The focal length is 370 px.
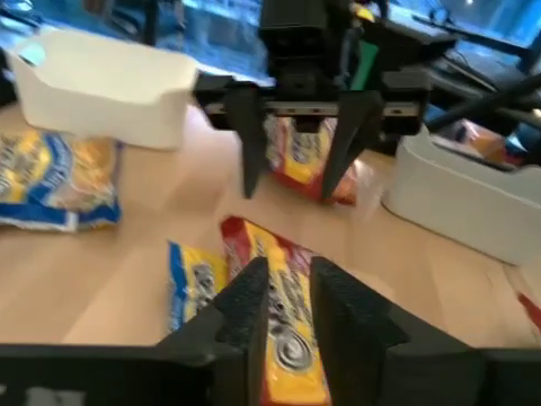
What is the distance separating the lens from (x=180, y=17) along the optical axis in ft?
7.565

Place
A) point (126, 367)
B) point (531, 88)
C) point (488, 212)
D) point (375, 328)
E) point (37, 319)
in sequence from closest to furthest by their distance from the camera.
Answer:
point (126, 367) < point (375, 328) < point (37, 319) < point (488, 212) < point (531, 88)

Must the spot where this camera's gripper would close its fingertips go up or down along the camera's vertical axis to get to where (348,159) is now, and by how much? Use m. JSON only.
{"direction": "up", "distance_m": 0.051}

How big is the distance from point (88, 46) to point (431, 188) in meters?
0.469

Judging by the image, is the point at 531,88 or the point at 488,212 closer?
the point at 488,212

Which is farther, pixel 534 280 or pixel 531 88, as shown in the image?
pixel 531 88

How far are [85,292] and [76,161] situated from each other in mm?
135

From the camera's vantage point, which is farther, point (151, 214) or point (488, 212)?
point (488, 212)

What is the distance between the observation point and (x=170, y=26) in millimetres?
2323

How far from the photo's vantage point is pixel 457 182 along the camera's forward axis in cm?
41.0

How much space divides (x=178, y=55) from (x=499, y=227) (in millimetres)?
451

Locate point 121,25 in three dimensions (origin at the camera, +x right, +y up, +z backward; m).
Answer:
(-1.071, 1.271, -2.559)

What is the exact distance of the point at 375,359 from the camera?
61 mm

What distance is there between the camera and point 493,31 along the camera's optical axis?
2.957m

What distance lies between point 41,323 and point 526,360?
10.59 inches

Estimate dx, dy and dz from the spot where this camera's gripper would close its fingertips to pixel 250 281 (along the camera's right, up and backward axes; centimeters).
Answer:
(-1.0, 0.2, 2.3)

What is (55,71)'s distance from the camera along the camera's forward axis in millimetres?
466

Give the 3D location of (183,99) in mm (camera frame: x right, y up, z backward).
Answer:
(-100, 118, -414)

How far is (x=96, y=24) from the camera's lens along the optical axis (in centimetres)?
301.6

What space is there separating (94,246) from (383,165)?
1.443 feet

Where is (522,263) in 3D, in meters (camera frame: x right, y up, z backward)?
(0.293, -0.071, -0.435)

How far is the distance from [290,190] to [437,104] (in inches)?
25.17

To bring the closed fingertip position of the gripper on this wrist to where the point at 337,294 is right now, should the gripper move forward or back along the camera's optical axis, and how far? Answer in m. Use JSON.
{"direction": "back", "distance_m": 0.030}

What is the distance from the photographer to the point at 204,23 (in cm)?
312.7

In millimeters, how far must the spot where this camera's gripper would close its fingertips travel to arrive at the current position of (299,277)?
144

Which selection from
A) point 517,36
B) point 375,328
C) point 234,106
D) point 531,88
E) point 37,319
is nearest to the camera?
point 375,328

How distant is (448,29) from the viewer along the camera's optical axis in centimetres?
111.0
